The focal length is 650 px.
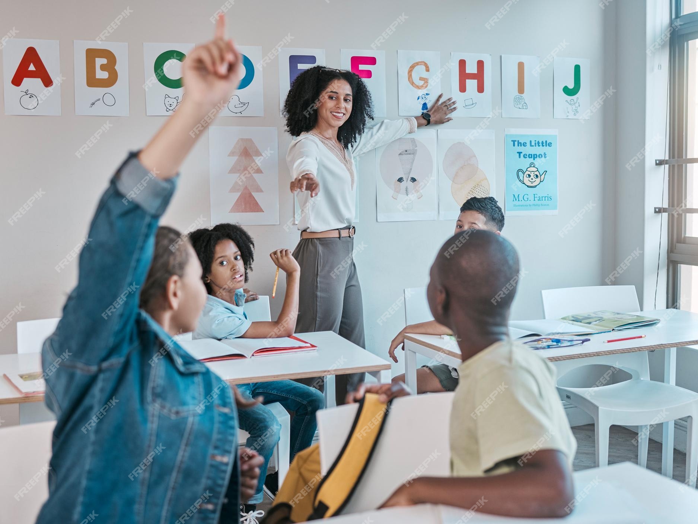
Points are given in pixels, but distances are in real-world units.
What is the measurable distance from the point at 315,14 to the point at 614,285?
7.35 feet

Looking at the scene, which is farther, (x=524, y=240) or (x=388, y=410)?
(x=524, y=240)

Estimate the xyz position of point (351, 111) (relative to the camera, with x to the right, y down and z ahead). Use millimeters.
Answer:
(11, -766, 3316)

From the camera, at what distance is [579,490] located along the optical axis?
102 centimetres

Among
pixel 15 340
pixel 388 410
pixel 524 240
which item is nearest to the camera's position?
pixel 388 410

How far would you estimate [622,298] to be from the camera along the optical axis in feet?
10.9

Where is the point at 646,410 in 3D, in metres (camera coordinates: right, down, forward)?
(1.17, 0.59, 2.56)

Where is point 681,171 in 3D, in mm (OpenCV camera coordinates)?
(1885, -510, 3681)

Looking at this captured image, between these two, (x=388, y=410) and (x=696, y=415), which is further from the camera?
(x=696, y=415)

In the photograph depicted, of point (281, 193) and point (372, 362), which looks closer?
point (372, 362)

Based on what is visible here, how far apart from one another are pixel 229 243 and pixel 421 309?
989 millimetres

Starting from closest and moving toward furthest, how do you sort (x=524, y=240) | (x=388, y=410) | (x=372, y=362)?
(x=388, y=410), (x=372, y=362), (x=524, y=240)

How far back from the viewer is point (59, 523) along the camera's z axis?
3.09ft

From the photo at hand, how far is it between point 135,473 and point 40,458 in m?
0.56

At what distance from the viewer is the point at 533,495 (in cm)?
91

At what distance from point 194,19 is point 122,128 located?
65 centimetres

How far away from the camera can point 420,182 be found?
143 inches

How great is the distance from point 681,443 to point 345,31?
284 cm

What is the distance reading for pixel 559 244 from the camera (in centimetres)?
394

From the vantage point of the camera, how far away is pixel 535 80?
380 cm

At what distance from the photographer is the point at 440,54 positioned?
3.62 meters

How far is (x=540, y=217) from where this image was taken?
3.88 m

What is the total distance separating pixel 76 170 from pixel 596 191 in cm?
296
